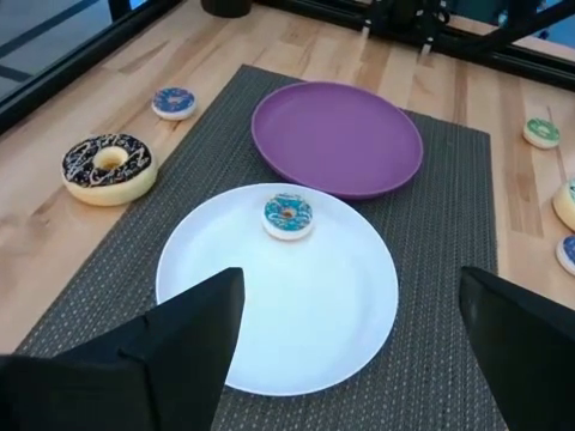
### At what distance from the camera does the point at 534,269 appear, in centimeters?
~37.3 cm

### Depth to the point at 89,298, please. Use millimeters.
~317 mm

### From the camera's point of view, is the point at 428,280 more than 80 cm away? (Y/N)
N

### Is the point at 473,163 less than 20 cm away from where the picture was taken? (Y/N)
N

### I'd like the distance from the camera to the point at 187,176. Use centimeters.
~41.0 cm

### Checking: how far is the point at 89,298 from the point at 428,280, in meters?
~0.291 m

